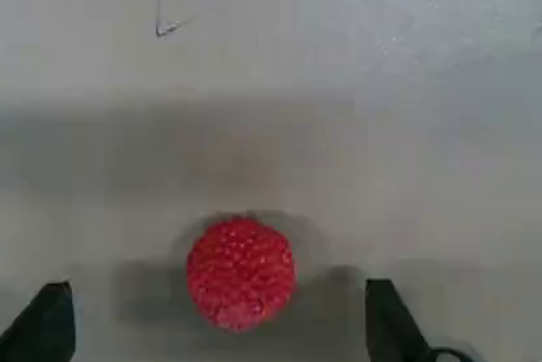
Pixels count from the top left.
Operator: Point to a tiny strawberry, then give the depth in centimetres.
Robot: (241, 270), 14cm
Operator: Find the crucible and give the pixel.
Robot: I'd need a view that shows the crucible, and this one doesn't.
